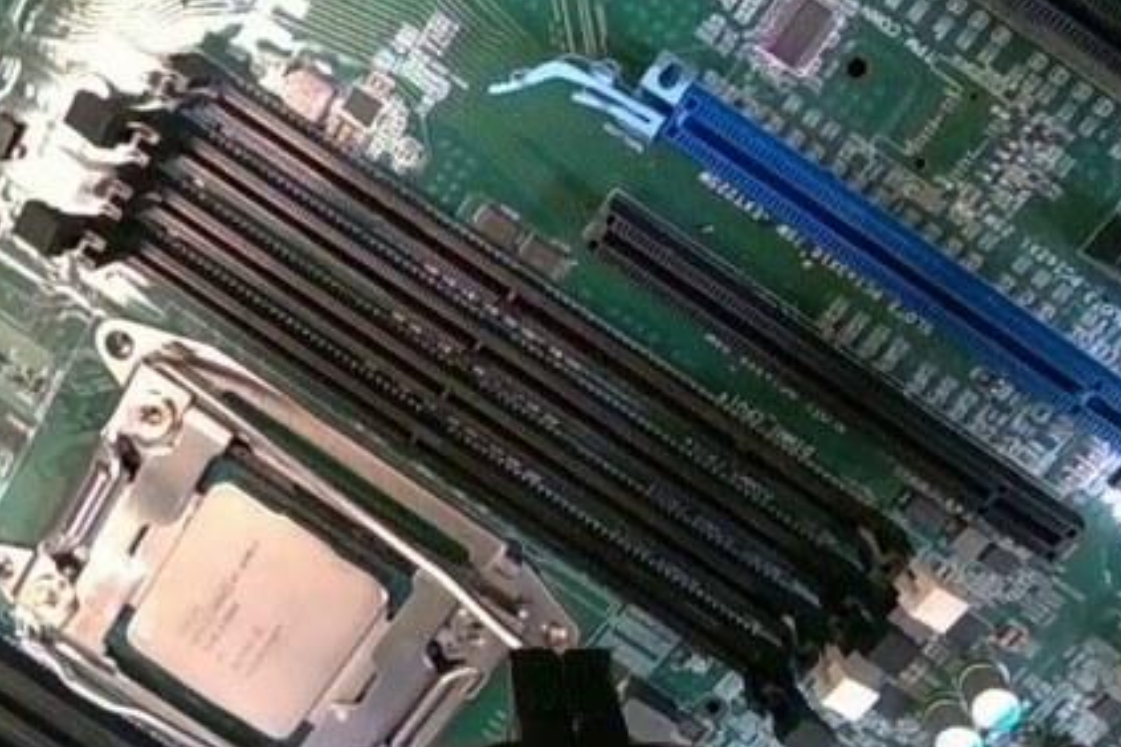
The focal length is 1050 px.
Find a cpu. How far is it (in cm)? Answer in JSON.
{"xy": [247, 610], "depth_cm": 18.8}
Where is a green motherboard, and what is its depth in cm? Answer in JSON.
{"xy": [507, 30], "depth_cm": 16.0}
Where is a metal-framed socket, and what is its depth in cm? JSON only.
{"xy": [104, 512], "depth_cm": 19.1}
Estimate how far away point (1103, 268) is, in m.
0.16
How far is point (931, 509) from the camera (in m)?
0.17
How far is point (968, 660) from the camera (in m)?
0.18
